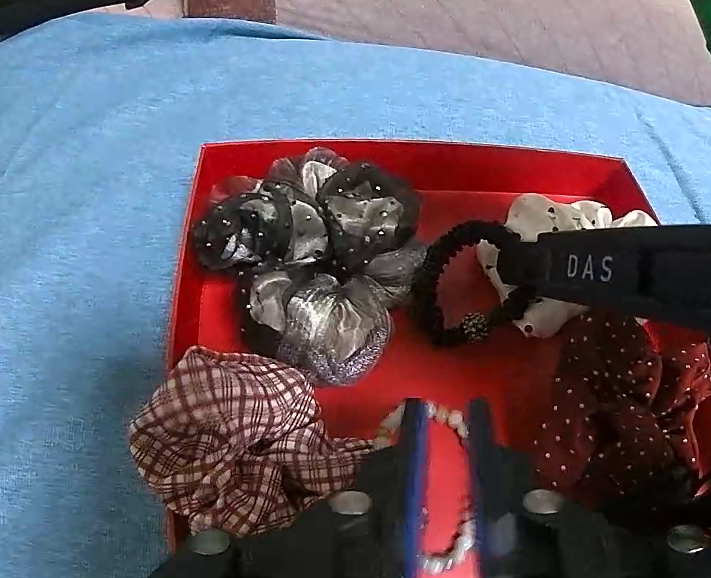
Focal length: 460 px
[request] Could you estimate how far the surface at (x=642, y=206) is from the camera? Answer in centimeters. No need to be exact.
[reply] 22
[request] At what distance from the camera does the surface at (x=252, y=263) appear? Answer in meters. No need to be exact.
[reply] 0.17
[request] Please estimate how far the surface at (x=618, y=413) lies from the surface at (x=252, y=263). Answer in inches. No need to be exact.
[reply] 6
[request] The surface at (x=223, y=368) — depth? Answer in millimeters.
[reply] 129
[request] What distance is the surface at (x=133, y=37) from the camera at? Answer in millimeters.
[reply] 325
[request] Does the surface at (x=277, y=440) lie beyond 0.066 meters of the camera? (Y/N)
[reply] Y
